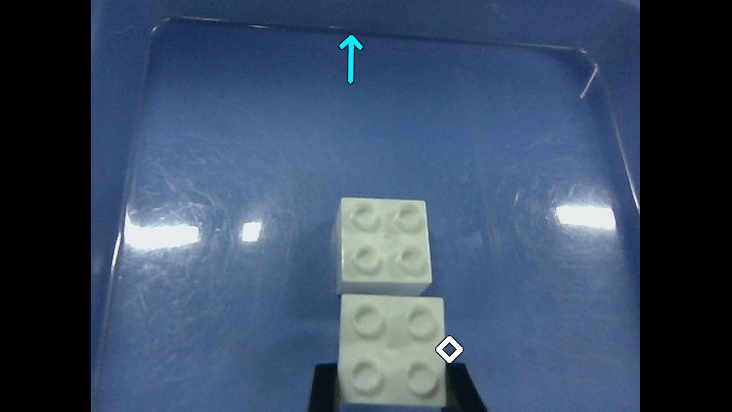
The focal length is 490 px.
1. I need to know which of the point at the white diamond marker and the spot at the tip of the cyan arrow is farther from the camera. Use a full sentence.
Of the point at the white diamond marker and the spot at the tip of the cyan arrow, the camera is farther from the spot at the tip of the cyan arrow.
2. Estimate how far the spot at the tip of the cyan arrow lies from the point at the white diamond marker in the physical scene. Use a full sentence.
A string stretched from the point at the white diamond marker to the spot at the tip of the cyan arrow would measure 15.0 cm.
